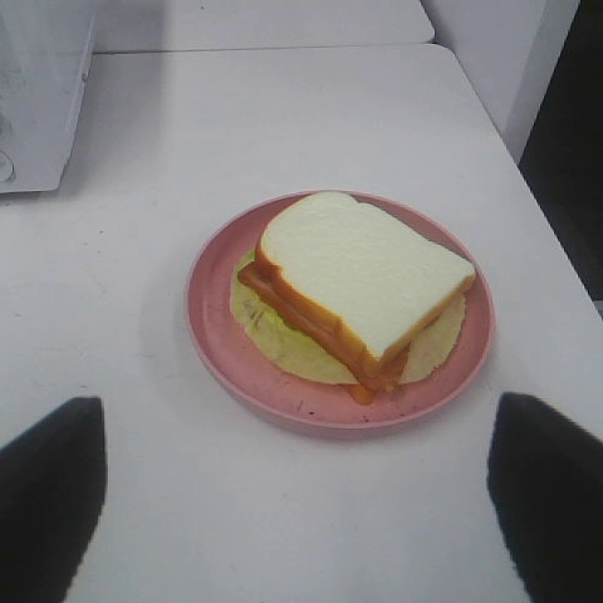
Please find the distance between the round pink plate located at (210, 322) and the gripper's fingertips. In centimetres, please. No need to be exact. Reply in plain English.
The distance from the fingertips to the round pink plate located at (210, 322) is 32 cm.
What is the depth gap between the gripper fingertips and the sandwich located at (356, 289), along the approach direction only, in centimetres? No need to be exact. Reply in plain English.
The gripper's remaining advance to be level with the sandwich located at (356, 289) is 27 cm.
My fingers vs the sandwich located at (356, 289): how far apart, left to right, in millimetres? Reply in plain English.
Seen from the wrist camera, the sandwich located at (356, 289) is offset from the fingertips by 42 mm right.
